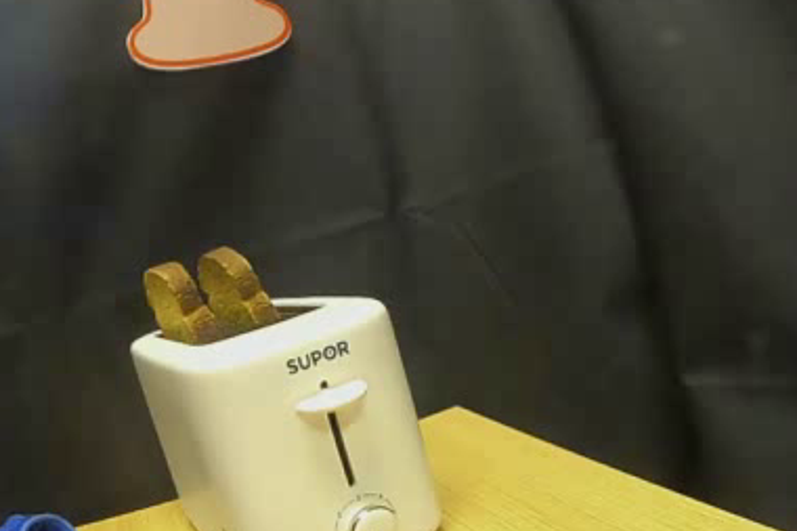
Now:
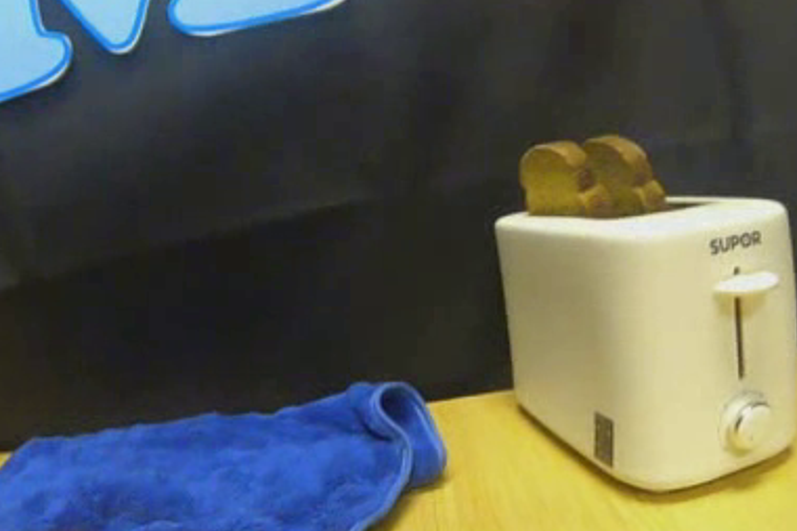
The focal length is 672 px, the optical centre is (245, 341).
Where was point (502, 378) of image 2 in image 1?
[168, 489]
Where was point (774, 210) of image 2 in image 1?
[372, 312]
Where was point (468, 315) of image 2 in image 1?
[131, 430]
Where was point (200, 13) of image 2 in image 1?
out of view
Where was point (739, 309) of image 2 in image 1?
[335, 421]
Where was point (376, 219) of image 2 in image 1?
[20, 344]
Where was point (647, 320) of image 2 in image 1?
[239, 444]
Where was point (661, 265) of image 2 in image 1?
[243, 391]
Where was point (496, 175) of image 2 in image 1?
[137, 292]
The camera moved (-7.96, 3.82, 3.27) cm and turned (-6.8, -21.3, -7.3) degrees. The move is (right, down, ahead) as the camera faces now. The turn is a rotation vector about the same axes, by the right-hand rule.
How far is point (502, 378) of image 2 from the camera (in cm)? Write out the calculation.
In image 1: (168, 489)
Lens distortion: too large to triangulate
Depth by eye ~ 54.2 cm
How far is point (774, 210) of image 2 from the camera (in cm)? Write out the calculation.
In image 1: (372, 312)
Lens distortion: too large to triangulate
Depth by eye ~ 25.6 cm
